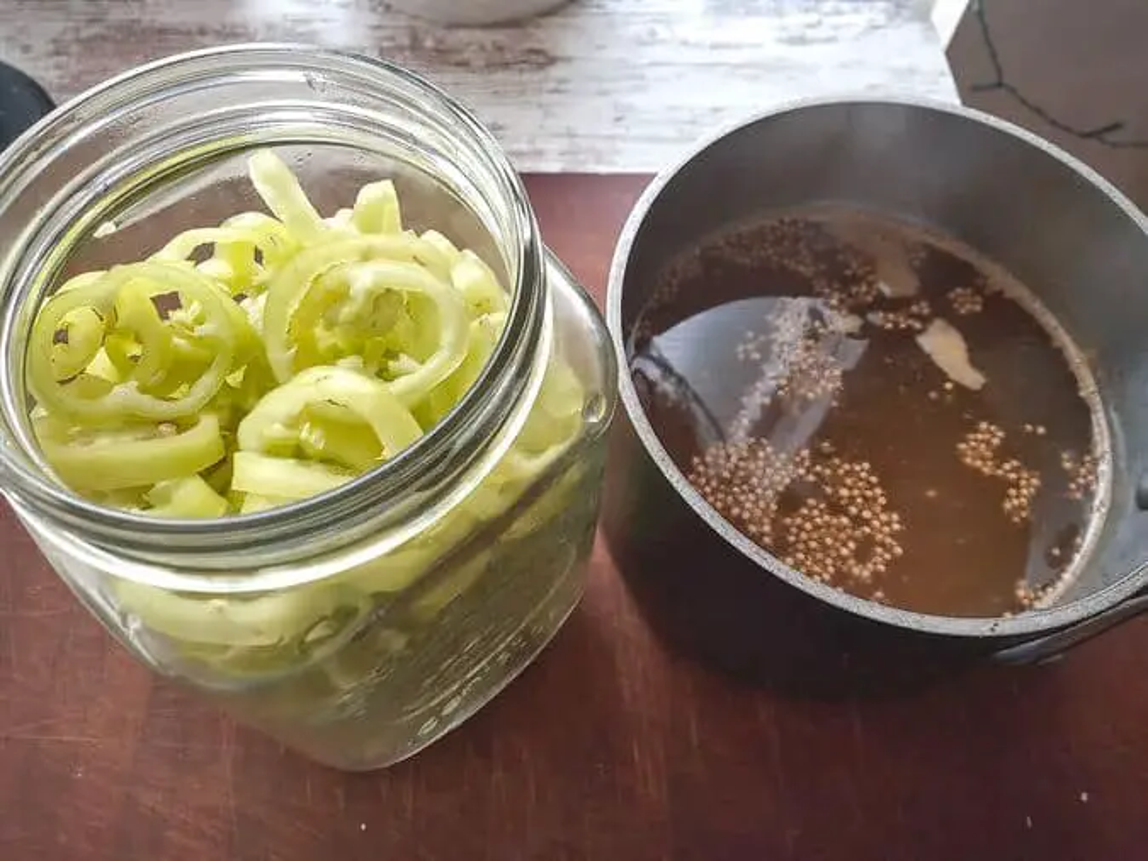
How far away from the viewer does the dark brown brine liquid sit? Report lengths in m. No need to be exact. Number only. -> 0.53
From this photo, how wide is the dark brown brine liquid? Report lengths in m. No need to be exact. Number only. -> 0.14
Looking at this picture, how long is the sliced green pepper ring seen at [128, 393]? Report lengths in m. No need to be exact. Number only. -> 0.05
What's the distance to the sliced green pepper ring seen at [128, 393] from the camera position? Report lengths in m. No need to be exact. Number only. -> 0.38
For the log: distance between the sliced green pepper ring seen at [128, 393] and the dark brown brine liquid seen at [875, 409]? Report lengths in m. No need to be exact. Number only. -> 0.22
